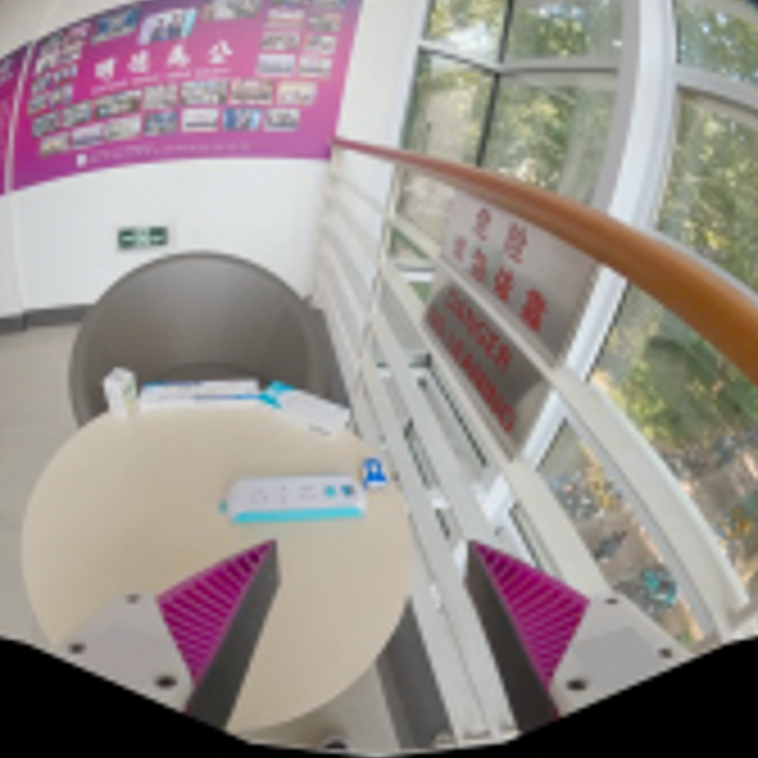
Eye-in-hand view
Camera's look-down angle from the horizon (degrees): 35
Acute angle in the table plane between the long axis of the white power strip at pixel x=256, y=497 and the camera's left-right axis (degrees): 11
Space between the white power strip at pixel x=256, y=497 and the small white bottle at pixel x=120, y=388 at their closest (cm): 27
